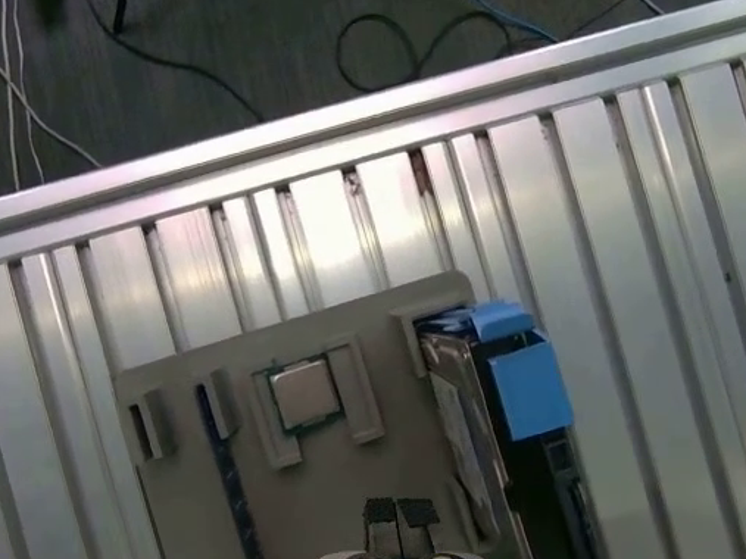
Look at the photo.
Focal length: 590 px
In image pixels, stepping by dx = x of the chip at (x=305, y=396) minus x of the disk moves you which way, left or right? left
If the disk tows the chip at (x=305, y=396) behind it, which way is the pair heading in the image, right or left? right
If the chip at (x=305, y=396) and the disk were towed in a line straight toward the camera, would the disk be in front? yes
